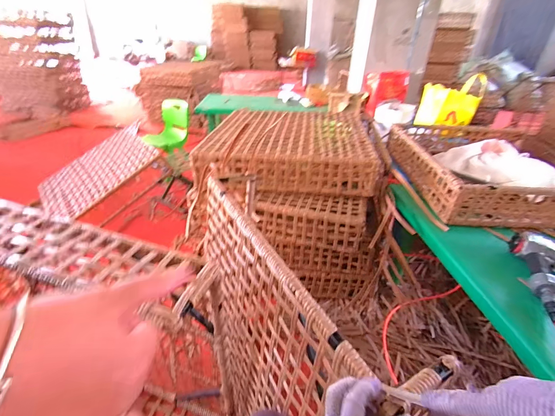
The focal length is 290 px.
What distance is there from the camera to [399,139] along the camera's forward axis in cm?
129.7

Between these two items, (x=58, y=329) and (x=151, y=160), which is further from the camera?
(x=151, y=160)

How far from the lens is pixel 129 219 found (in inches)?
68.24

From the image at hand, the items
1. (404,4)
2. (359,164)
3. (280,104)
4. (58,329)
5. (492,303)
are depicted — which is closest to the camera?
(58,329)

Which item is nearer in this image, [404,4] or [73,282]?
[73,282]

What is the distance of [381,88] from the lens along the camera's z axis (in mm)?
1932

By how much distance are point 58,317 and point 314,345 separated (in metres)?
0.34

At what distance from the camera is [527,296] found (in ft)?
2.09

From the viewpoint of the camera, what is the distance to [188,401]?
0.87 meters

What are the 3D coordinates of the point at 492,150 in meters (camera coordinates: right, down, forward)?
(0.883, -0.235, 1.184)

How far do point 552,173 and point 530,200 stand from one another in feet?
0.97

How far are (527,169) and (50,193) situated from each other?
2.30 m

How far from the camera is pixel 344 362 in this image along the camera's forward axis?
357 millimetres

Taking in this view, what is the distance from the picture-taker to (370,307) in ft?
3.88

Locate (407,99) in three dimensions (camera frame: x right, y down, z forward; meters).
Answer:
(0.995, -0.830, 2.198)

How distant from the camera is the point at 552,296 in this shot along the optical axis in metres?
0.61

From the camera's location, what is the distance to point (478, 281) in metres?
0.68

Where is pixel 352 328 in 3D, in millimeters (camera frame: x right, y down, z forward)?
(292, 469, 1119)

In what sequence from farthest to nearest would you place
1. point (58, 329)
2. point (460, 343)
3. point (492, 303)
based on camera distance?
point (460, 343) → point (492, 303) → point (58, 329)

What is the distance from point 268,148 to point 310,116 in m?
0.48

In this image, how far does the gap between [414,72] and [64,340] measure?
2.28 meters

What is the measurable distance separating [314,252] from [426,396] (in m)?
0.82

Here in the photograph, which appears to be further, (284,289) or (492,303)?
(492,303)
